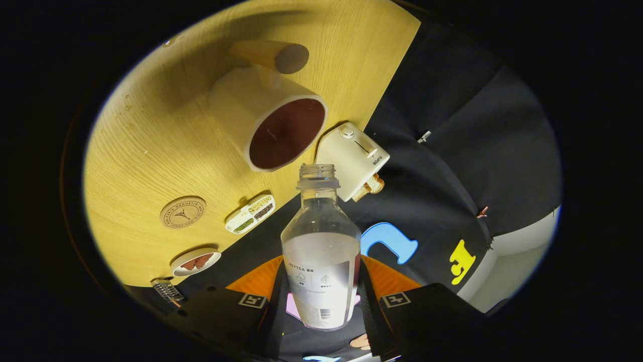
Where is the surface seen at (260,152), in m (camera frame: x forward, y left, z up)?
(0.126, 0.055, 0.034)

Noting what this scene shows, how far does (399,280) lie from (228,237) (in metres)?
0.446

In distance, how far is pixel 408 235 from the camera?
729 millimetres

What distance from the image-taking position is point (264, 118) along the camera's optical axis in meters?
0.077

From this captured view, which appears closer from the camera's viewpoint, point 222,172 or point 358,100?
point 222,172

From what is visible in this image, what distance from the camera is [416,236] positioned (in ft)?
2.403

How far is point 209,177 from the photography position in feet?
0.666

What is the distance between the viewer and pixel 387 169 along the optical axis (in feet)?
2.824

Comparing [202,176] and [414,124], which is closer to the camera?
[202,176]

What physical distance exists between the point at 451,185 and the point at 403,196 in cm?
47.5

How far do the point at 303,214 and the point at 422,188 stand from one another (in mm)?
935

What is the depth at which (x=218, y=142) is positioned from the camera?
17.9cm

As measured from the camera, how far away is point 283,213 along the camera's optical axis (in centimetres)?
68.3

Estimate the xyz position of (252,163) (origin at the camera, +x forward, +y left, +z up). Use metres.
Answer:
(0.103, 0.050, 0.019)

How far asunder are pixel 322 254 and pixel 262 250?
2.057 feet

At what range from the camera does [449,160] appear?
0.823 m

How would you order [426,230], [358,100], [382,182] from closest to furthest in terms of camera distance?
[358,100] < [382,182] < [426,230]
